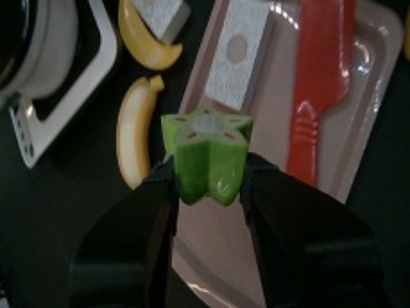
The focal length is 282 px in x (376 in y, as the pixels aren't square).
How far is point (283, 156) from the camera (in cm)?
23.6
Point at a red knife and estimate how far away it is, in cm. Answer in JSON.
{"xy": [324, 29], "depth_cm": 21.7}
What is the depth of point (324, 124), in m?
0.223
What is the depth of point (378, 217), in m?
0.204
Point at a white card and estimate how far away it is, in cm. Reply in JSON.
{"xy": [238, 50], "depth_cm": 23.8}
